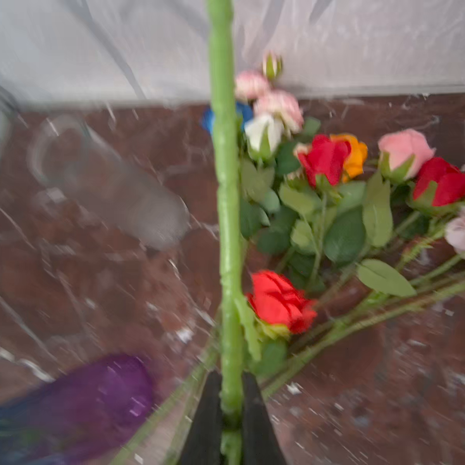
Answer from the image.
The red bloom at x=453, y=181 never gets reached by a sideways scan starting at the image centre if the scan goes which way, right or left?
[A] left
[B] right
A
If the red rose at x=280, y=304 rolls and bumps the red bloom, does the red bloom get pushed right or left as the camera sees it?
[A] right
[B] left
A
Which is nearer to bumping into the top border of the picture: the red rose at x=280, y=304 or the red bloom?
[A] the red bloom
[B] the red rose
A
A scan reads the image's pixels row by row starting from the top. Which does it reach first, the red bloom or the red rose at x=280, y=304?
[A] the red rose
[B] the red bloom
B
